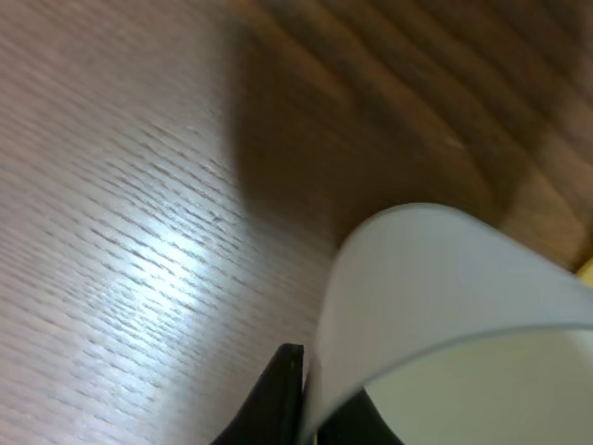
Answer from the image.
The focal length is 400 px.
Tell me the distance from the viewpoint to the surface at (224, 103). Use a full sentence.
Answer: The range from the camera to the surface at (224, 103) is 12.7 centimetres.
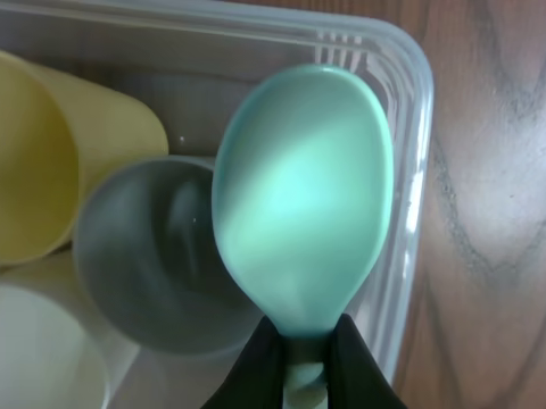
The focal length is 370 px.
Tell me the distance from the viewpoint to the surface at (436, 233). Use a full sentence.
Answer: The range from the camera to the surface at (436, 233) is 20.2 centimetres.
